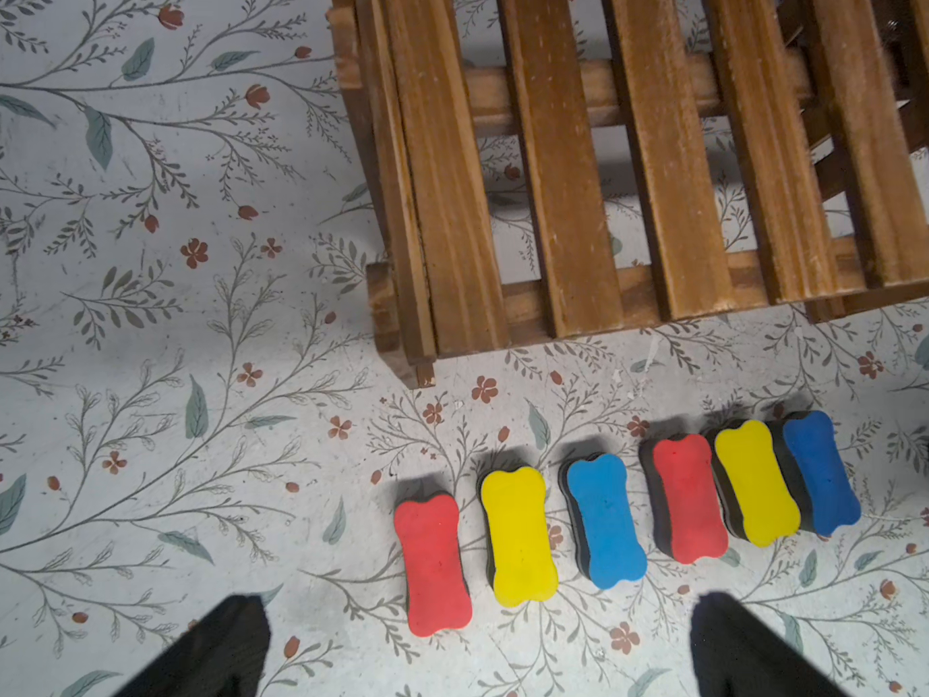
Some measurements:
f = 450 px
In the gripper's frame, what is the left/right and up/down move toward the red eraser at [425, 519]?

The alignment correction needed for the red eraser at [425, 519] in the tool frame is 0.026 meters left and 0.103 meters down.

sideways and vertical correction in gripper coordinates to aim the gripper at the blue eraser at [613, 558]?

The alignment correction needed for the blue eraser at [613, 558] in the end effector's frame is 0.084 meters right and 0.129 meters down.

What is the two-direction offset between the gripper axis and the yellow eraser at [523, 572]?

The gripper should go 0.030 meters right and 0.131 meters down.

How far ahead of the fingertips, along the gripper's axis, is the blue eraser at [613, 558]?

That'd be 0.126 meters.

